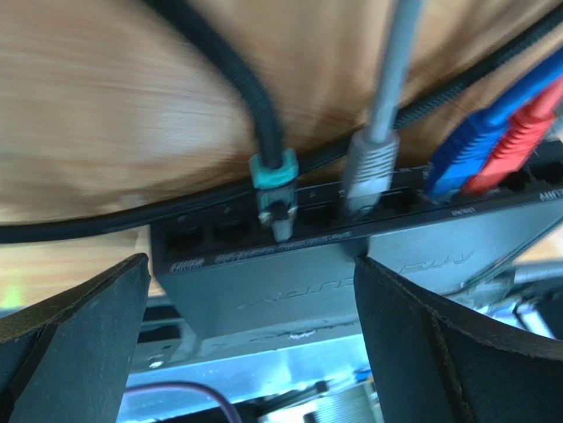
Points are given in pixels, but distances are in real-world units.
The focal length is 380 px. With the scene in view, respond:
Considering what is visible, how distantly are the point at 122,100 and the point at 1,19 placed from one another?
29mm

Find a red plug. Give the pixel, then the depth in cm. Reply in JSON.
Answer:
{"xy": [511, 141], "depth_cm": 11.8}

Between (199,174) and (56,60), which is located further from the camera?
(199,174)

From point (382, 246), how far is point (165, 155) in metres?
0.083

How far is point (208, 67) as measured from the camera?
0.298 ft

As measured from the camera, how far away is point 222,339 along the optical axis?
0.297 metres

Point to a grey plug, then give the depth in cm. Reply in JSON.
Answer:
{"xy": [370, 163], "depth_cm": 11.2}

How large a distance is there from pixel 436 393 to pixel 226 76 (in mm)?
85

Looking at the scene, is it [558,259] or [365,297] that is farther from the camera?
[558,259]

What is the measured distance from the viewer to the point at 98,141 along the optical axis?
0.100m

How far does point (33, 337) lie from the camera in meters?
0.067

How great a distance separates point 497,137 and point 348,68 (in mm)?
49

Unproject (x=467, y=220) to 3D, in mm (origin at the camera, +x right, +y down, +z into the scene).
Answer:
(66, 3, 140)

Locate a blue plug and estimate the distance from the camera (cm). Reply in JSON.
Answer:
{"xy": [458, 158], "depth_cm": 12.1}

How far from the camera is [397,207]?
0.141 metres

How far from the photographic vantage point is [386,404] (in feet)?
0.371

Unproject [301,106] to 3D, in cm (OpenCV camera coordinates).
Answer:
(0.6, -3.1, 11.2)

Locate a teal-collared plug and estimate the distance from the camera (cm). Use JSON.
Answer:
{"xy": [273, 180], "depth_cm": 11.2}

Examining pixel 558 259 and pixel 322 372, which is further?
pixel 322 372

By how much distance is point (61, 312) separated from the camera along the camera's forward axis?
0.081 meters

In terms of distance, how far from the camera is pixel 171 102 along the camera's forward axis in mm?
97
